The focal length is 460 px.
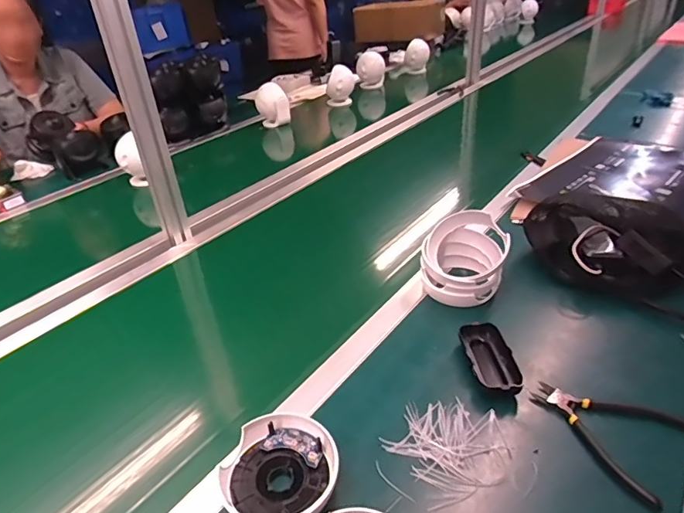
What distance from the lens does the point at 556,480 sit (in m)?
0.47

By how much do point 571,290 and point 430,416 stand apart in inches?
13.12

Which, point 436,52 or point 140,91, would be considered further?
point 436,52

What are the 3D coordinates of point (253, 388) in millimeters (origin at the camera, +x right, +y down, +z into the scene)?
(-204, 303, 1048)

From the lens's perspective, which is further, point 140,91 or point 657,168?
point 657,168

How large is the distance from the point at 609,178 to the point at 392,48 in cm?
160.9

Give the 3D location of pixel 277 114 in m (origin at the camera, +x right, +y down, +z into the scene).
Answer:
(-0.218, -0.472, 1.520)

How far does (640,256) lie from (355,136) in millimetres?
885

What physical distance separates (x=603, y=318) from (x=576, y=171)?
54.8 centimetres

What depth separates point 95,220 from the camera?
1.62 metres

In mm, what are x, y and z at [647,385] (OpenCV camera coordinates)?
(366, 155, 570)

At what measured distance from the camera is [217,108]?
150.4cm

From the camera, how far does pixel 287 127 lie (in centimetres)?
155.9

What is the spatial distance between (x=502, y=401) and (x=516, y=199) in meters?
0.50

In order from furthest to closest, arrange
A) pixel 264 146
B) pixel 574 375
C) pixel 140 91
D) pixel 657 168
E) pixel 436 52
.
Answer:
pixel 436 52 → pixel 264 146 → pixel 657 168 → pixel 140 91 → pixel 574 375

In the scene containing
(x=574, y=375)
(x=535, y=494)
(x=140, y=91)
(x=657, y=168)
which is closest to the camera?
(x=535, y=494)

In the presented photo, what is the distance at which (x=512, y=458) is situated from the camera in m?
0.49

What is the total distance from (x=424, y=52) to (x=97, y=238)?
1542 millimetres

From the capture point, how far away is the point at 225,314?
1.00m

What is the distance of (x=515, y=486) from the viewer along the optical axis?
0.46 m

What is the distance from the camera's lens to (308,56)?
2715 mm

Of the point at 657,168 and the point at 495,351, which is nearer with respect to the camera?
the point at 495,351

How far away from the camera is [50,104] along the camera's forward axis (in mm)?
1543
